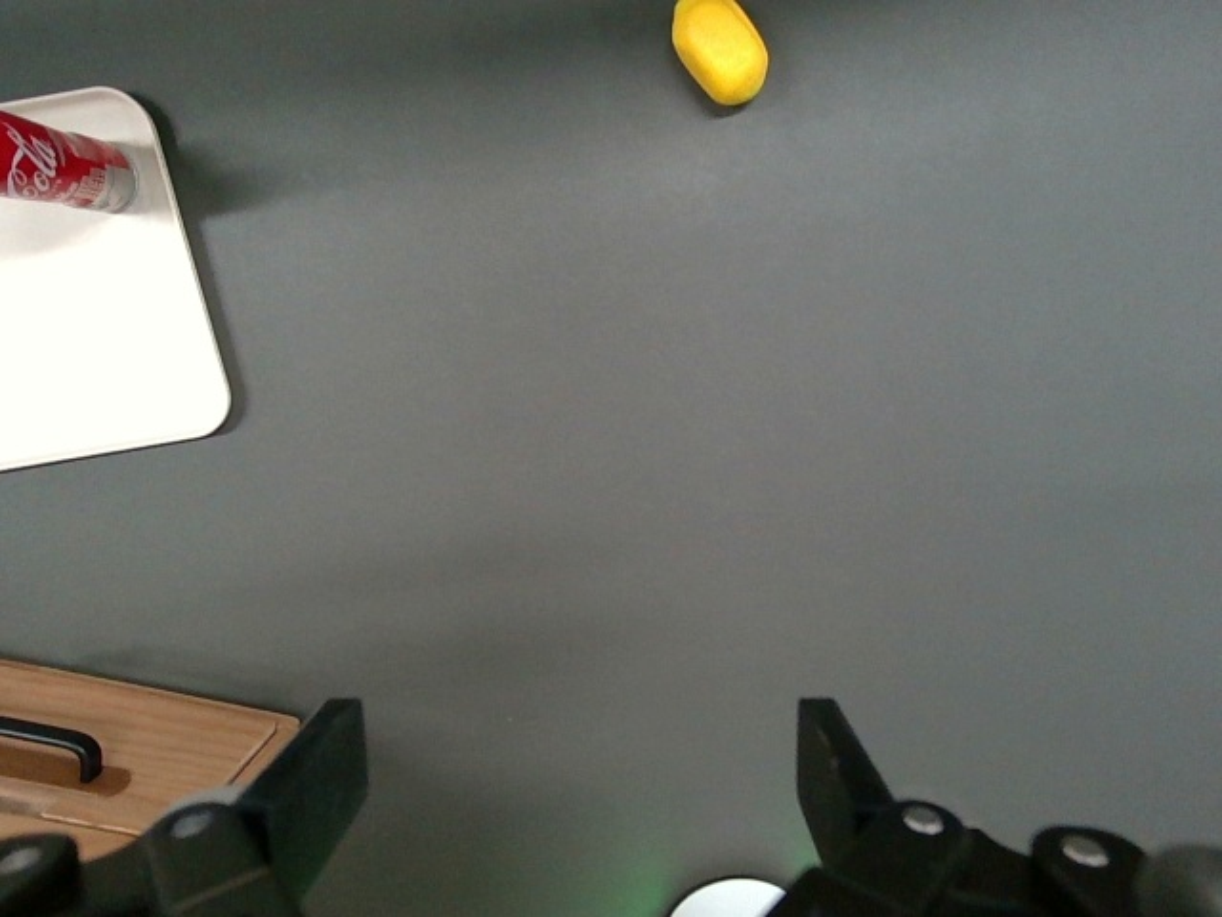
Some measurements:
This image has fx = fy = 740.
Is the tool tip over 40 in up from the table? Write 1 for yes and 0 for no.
0
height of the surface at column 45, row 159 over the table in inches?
3.7
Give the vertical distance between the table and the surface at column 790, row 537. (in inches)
0.0
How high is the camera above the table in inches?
23.8
